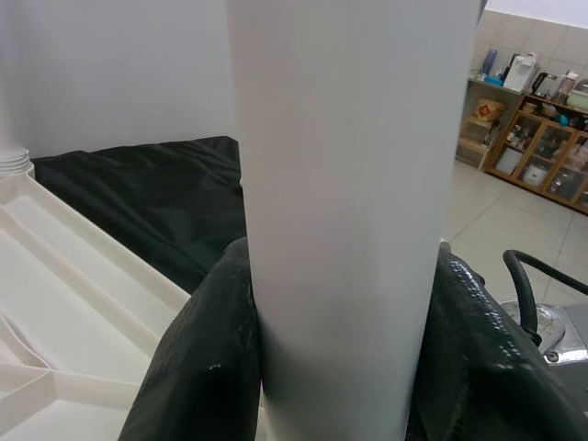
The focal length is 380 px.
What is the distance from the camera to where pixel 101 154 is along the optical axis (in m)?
0.639

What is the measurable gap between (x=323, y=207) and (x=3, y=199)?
0.517 m

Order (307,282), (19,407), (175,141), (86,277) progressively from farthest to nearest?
(175,141), (86,277), (19,407), (307,282)

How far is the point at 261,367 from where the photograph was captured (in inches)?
2.78

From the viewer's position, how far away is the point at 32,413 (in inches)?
10.49

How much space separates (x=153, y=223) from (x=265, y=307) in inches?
18.52

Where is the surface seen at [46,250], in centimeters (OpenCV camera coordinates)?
(-27.0, 3.2, 39.9)

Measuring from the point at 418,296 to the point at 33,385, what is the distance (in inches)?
12.47

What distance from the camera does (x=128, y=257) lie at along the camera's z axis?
0.399 m

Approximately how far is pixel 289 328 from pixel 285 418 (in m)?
0.022

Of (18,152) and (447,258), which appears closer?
(447,258)

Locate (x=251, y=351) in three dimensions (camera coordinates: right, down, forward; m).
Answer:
(-0.007, 0.021, 0.060)

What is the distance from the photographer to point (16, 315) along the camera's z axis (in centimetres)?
33.3

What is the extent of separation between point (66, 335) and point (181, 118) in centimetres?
56.3

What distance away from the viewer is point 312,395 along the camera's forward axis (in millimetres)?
66

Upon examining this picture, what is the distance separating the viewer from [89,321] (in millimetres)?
343

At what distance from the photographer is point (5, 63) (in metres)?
0.521

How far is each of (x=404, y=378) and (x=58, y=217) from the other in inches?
18.84

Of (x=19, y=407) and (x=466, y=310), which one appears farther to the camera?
(x=19, y=407)

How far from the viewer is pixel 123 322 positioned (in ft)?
1.131

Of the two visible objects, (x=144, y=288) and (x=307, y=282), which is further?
(x=144, y=288)

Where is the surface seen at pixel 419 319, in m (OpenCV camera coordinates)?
(0.021, 0.017, 0.064)

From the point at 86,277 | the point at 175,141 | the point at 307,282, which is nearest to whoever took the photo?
the point at 307,282
